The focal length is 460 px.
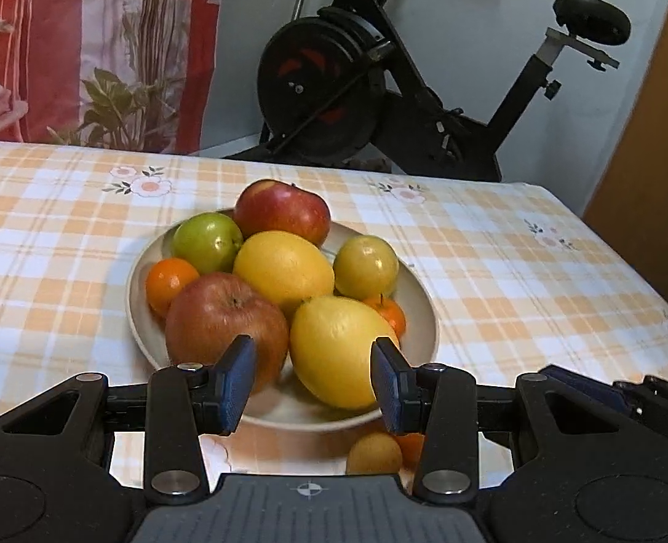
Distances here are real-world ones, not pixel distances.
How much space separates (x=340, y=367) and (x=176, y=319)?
3.31 inches

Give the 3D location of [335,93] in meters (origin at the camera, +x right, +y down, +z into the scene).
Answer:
(0.008, -0.526, 1.298)

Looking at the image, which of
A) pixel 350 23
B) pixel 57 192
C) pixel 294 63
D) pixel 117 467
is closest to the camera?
pixel 117 467

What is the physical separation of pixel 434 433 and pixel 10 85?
2.415ft

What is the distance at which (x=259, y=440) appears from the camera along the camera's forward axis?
0.23m

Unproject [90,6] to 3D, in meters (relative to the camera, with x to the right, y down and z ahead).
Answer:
(-0.398, -0.432, 0.587)

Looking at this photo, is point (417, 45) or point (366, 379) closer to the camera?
point (366, 379)

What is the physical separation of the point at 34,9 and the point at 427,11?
47.90 inches

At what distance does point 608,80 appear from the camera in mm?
1105

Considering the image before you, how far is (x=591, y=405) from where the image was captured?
0.08 metres

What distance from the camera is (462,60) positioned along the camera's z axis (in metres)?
1.33

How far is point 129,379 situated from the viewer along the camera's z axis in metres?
0.23

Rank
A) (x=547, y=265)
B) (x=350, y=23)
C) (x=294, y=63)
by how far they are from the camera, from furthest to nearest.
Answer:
(x=294, y=63) → (x=350, y=23) → (x=547, y=265)

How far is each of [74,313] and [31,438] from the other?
0.23 m

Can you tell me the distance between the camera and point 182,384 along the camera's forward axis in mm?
96

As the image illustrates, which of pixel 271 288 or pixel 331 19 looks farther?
pixel 331 19

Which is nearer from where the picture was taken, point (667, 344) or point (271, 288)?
point (271, 288)

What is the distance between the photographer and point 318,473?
0.22 metres

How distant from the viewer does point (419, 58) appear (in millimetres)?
1409

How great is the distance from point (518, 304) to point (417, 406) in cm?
30.4

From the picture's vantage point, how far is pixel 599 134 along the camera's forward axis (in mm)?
1195

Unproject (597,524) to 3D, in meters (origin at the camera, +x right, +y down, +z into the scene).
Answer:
(0.036, 0.035, 0.049)

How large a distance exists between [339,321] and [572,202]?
1.37 metres
